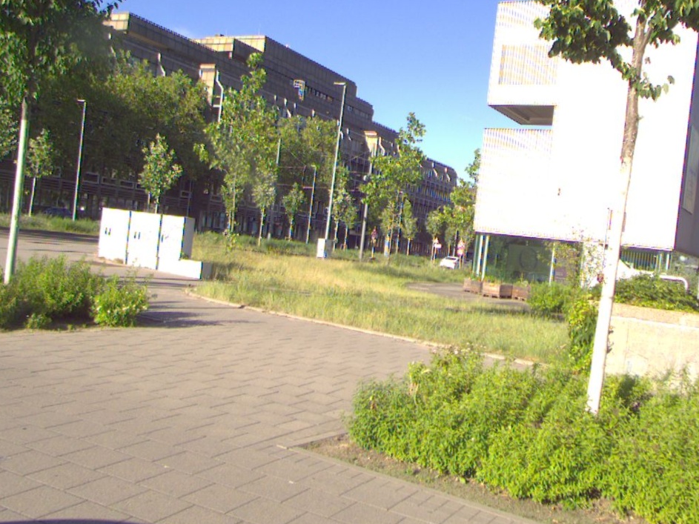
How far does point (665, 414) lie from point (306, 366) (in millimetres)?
3869

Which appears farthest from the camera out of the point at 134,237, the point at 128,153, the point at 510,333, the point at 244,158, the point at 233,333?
the point at 128,153

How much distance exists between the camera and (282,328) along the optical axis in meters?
10.1

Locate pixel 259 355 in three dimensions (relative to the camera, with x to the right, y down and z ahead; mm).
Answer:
(-950, 963, 7909)

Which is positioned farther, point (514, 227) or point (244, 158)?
point (514, 227)

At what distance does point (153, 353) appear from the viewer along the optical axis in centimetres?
752

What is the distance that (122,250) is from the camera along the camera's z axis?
20.4 m

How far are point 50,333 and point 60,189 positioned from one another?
250 ft

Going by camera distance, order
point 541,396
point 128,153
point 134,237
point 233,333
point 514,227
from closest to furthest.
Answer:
1. point 541,396
2. point 233,333
3. point 134,237
4. point 514,227
5. point 128,153

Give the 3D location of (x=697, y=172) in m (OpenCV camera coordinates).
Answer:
(16.16, -3.99, 32.79)

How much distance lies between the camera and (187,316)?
10.3 metres

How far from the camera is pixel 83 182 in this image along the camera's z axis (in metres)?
81.4

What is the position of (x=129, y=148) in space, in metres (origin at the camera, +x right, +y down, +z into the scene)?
(-20.75, -10.34, 71.46)

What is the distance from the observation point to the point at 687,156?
30868 millimetres

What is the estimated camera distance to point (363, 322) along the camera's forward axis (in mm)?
11118

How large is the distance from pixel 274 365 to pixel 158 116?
72111 mm

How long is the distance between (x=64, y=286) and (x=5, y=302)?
80 cm

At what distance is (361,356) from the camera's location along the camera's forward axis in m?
8.54

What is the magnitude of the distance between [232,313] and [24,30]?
15.1 ft

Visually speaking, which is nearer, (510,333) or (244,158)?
(510,333)

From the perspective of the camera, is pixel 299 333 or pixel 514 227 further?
pixel 514 227

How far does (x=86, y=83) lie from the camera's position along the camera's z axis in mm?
9308

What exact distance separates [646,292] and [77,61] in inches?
304
